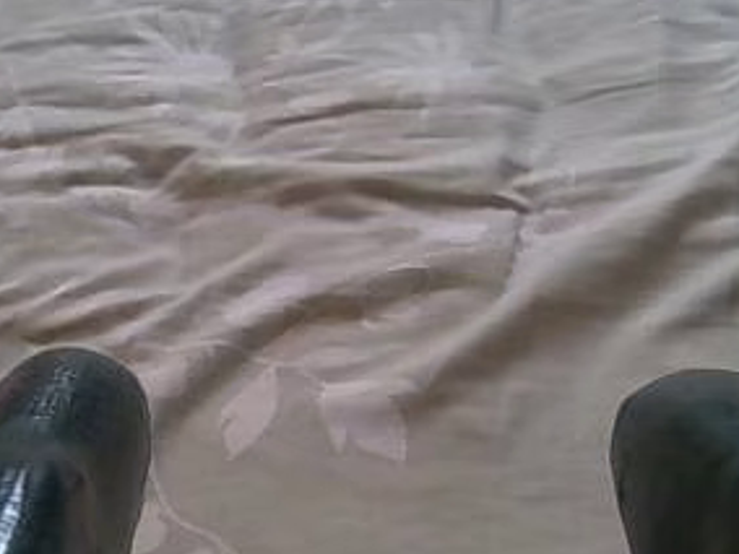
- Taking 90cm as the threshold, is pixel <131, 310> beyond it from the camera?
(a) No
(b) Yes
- a
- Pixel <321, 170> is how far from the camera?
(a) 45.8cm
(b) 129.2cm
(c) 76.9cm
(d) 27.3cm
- a
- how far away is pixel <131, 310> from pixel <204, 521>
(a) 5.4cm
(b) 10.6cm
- b
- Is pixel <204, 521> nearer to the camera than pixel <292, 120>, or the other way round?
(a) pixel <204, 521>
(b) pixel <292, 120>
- a
